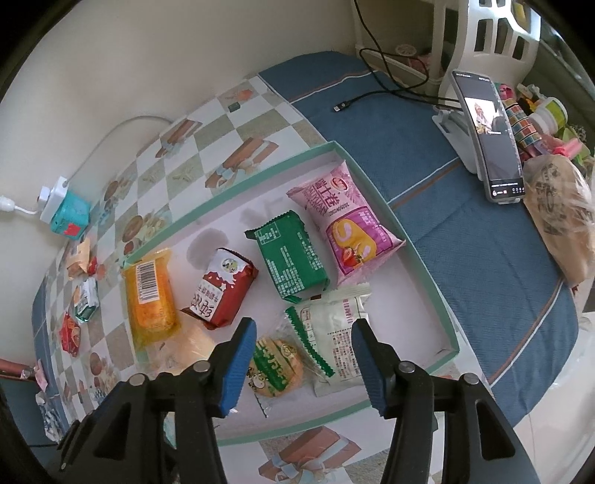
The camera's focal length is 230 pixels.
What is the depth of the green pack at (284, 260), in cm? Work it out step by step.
Actual span ≈ 4.1 cm
Edges: (267, 269), (312, 246)
Apparent span = sqrt((312 - 267)^2 + (269 - 246)^2) = 51 px
Depth = focal length * actual span / apparent span = 230 * 4.1 / 51 = 18.5 cm
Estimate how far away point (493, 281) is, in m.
0.169
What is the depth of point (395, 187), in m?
0.217
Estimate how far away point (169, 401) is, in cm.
6.3
